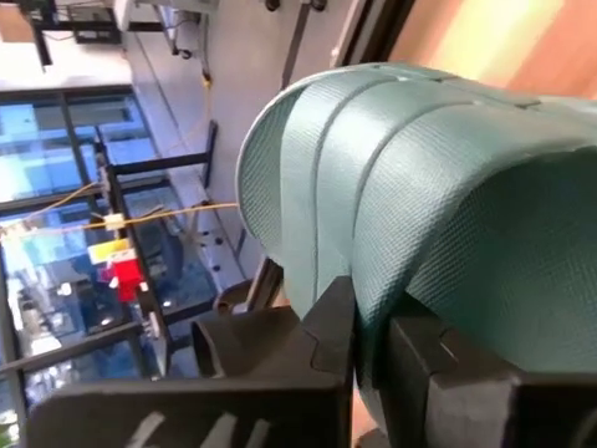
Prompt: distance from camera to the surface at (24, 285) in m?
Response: 3.68 m

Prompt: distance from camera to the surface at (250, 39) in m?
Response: 2.45 m

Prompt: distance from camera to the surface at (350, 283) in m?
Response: 0.10 m

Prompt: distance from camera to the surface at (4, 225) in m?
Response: 3.99 m

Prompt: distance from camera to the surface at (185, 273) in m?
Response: 3.65 m

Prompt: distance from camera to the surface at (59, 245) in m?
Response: 3.94 m

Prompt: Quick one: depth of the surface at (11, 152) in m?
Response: 4.47 m

